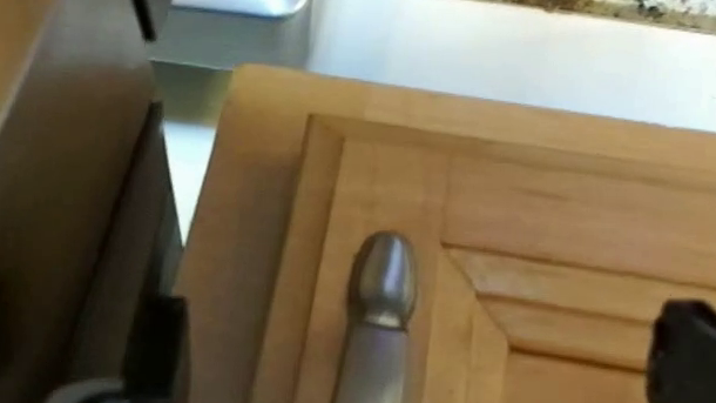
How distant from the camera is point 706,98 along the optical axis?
2.265 feet

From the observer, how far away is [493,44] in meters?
0.700

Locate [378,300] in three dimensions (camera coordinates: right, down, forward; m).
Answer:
(0.004, 0.022, 0.191)

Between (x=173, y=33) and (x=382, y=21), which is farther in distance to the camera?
(x=382, y=21)

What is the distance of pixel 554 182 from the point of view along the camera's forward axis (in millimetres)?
226

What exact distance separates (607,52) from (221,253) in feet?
1.813

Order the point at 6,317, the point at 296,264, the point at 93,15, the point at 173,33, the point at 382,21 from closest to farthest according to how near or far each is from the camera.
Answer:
the point at 6,317 < the point at 93,15 < the point at 296,264 < the point at 173,33 < the point at 382,21

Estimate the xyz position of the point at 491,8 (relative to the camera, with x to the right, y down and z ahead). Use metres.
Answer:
(0.104, -0.153, 0.720)

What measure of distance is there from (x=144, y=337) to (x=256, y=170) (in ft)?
0.347

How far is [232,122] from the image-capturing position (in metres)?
0.246

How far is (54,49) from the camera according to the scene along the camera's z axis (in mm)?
135

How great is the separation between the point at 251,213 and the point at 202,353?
43 mm

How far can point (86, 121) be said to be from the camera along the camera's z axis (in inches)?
6.00

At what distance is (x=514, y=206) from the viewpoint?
221mm

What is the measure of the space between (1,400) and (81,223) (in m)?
0.039

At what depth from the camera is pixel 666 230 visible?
8.78 inches

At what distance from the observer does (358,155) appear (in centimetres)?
22.4

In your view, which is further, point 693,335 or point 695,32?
point 695,32

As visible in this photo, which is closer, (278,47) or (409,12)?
(278,47)

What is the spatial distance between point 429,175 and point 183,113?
374mm

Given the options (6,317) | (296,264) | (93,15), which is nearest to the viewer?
(6,317)

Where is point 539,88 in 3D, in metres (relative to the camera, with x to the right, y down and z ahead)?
(0.135, -0.084, 0.680)

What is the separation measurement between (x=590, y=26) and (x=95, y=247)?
619 millimetres
